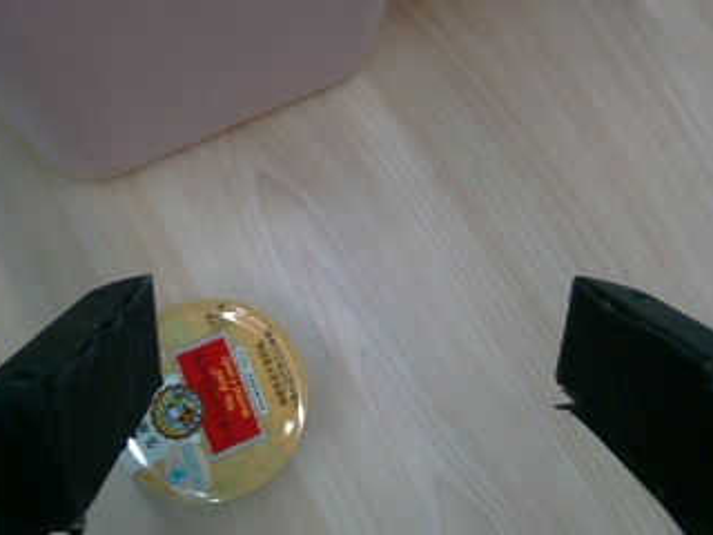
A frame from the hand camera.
Operator: From this vantage point, how far off is the spot at x=665, y=322 in m?
Robot: 0.076 m
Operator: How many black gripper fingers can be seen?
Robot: There are two black gripper fingers.
Operator: Let me know whether the small round tin at x=217, y=402 is farther from the camera than 0.07 m. Answer yes or no.
Robot: Yes
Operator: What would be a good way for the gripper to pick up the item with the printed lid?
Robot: Centre the fingers on either side of its round rim and close them gently.
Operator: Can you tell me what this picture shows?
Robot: A round gold tin with a red label lies on a pale wood-grain surface between two black gripper fingers, with part of a pinkish container at the top left.
Operator: For this image, determine the depth of the spot at x=446, y=76. (in m)
Robot: 0.240 m
